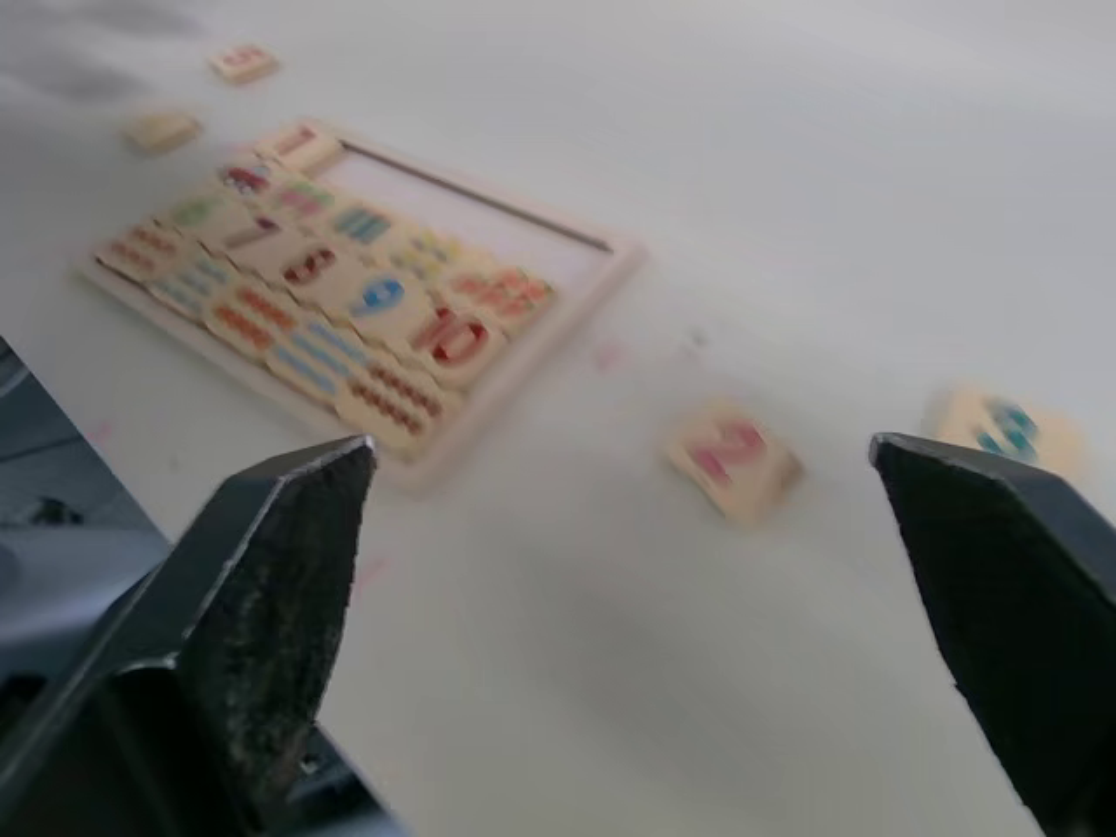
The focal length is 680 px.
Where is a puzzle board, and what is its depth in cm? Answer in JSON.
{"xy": [377, 292], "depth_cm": 24.7}
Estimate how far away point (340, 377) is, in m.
0.224
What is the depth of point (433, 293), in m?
0.244
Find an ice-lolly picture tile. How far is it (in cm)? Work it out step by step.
Location: (142, 253)
Edges: (113, 271), (176, 233)
Span in pixels = √((176 - 113)² + (271 - 233)²) = 74 px
Real span ≈ 2.8 cm
Depth = focal length · real span / span in pixels = 680 · 2.8 / 74 = 25.7 cm
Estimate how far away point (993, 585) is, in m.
0.074
